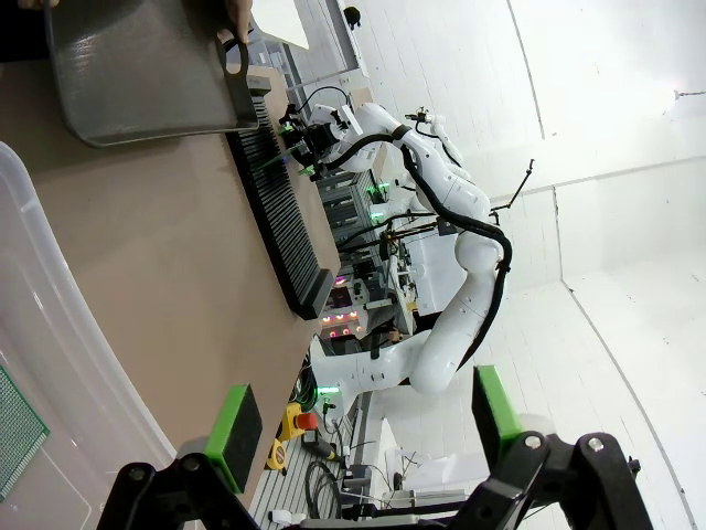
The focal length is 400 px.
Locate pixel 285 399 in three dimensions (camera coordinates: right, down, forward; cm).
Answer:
(-11.5, 21.8, 65.1)

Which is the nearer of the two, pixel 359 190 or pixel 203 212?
pixel 203 212

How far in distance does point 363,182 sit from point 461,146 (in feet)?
6.352

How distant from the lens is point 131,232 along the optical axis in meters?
0.389

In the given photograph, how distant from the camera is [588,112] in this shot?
12.211ft

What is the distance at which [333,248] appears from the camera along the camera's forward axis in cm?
111.5

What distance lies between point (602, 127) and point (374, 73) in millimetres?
2688

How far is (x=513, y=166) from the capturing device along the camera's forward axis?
4142 mm

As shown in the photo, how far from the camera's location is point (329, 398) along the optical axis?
3.417 feet

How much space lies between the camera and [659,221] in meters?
4.168

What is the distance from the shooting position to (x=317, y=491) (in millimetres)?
946

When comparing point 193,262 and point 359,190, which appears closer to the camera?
point 193,262

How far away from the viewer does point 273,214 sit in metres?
0.731

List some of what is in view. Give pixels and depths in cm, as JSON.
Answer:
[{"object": "box", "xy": [44, 320], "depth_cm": 21.0}]

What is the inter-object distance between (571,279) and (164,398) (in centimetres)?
529.4

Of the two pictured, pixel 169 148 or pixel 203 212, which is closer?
pixel 169 148

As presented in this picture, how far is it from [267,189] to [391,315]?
7.459 feet

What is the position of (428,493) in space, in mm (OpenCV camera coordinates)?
(257, 754, 1199)
